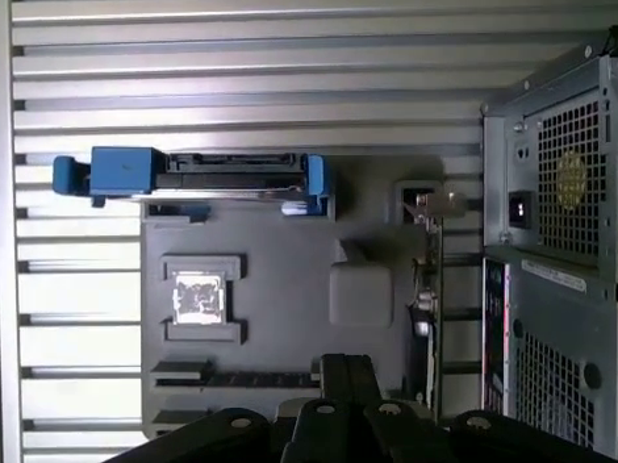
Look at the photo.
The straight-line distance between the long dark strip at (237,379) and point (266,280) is 7.1 cm.
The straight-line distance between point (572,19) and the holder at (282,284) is 28.1 cm.
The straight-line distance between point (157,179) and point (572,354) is 20.3 cm.
